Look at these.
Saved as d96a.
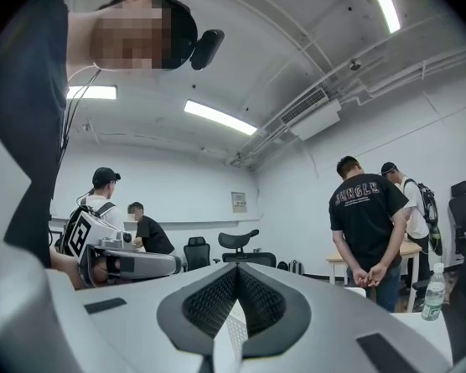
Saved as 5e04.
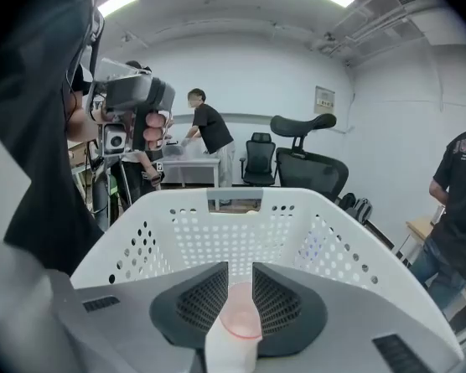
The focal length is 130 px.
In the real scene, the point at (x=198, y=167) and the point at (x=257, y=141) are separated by 1.29m, point to point.
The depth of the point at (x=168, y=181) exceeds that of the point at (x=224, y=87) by 0.79m.
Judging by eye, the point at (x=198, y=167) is 2.63m from the camera.
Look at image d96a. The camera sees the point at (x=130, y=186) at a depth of 2.09m.
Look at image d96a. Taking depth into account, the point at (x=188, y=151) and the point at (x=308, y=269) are 3.81m apart.
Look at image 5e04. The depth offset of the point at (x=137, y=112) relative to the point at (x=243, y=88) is -1.79m.
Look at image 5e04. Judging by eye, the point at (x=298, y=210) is 0.19m from the camera.
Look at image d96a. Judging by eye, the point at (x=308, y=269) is 2.11m from the camera.
